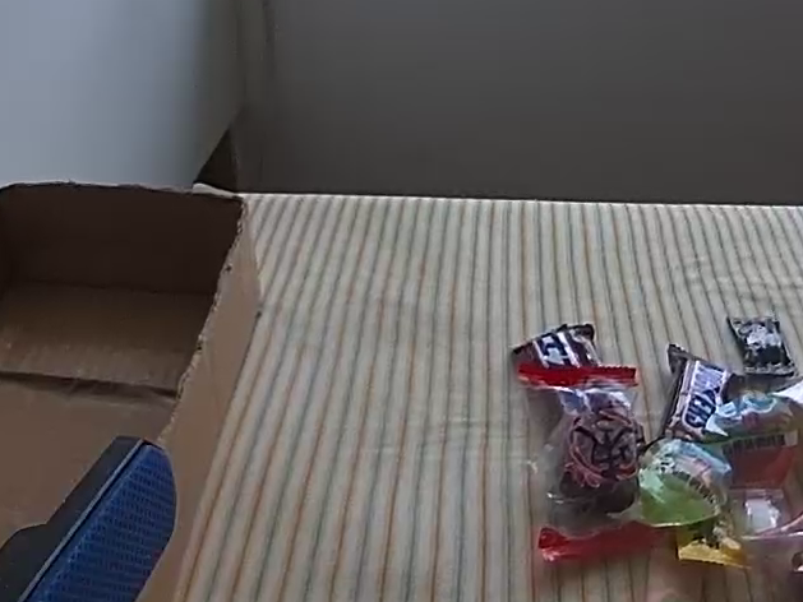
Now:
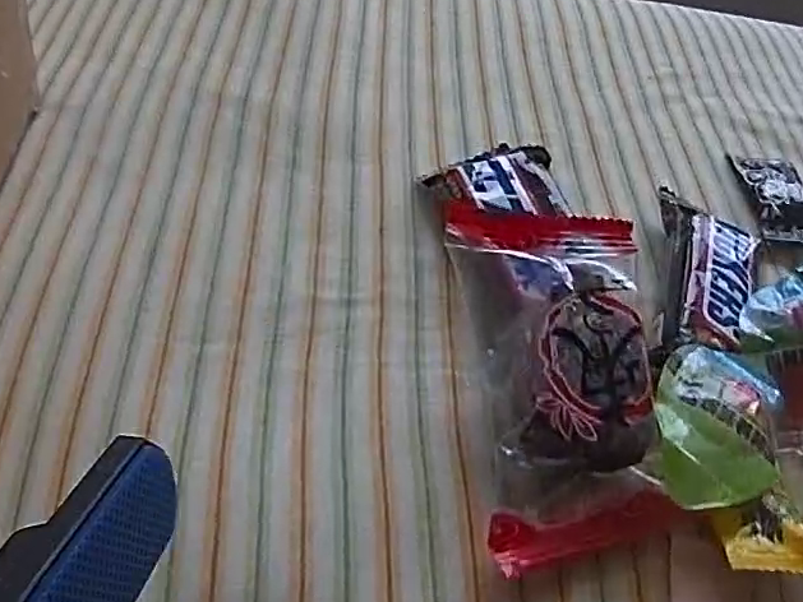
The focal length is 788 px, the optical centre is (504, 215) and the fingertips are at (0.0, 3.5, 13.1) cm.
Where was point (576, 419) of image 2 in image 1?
[587, 476]
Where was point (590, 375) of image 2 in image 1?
[597, 453]
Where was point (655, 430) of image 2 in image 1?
[636, 484]
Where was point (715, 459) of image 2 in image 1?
[674, 501]
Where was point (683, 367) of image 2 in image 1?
[661, 451]
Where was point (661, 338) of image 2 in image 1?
[656, 436]
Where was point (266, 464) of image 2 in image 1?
[417, 511]
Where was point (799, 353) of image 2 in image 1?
[745, 442]
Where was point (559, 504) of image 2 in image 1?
[582, 525]
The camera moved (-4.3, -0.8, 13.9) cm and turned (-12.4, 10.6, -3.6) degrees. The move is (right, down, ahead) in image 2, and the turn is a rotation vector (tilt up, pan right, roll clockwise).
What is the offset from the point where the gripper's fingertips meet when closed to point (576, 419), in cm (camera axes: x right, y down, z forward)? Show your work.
In image 1: (587, 476)
Lens distortion: small
With the camera's turn undone = (587, 476) rotated by (12.4, -10.6, 3.6) degrees = (429, 296)
Disparity in x = 429 - 576 = -147 px
Pixels from centre = 429 - 504 = -75 px
Depth = (focal length * move right - pixels from centre * move ahead) / disparity = (788 * (-4.3) - (-75) * 13.9) / (-147) = (-3388.4 - (-1042.5)) / (-147) = -2345.9 / (-147) = 16.0 cm
Right of the camera: about 1.5 cm
Down from the camera: about 4.3 cm
Offset = (right, down, depth) - fingertips = (1.5, 4.3, 16.0) - (0.0, 3.5, 13.1) = (1.5, 0.8, 2.9) cm
If I closed now, would that point be between the fingertips? no
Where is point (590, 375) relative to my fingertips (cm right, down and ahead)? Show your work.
In image 1: (597, 453)
Lens distortion: small
With the camera's turn undone = (597, 453) rotated by (12.4, -10.6, 3.6) degrees = (440, 276)
Disparity in x = 440 - 590 = -150 px
Pixels from centre = 440 - 504 = -64 px
Depth = (focal length * move right - pixels from centre * move ahead) / disparity = (788 * (-4.3) - (-64) * 13.9) / (-150) = (-3388.4 - (-889.6)) / (-150) = -2498.8 / (-150) = 16.7 cm
Right of the camera = (x - centre x) * depth / focal length = (590 - 504) * 16.7 / 788 = 1.8 cm
Down from the camera = (y - centre y) * depth / focal length = (375 - 215) * 16.7 / 788 = 3.4 cm
Offset = (right, down, depth) - fingertips = (1.8, 3.4, 16.7) - (0.0, 3.5, 13.1) = (1.8, -0.1, 3.6) cm
If I closed now, would that point be between the fingertips? no
